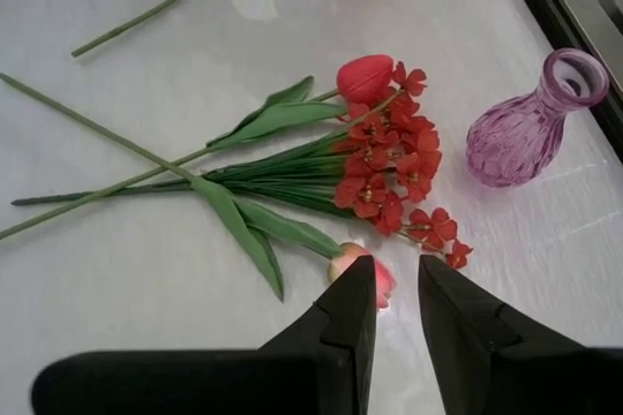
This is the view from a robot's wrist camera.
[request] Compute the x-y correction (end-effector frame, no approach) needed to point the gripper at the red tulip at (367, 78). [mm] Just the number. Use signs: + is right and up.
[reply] (-7, +49)
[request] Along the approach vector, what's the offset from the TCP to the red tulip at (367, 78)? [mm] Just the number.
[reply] 204
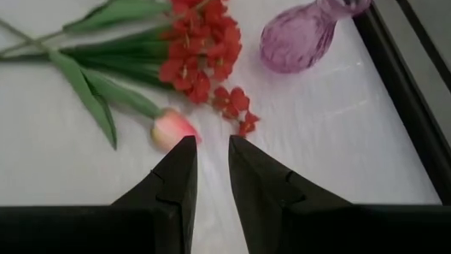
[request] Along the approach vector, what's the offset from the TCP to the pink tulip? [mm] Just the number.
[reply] 110
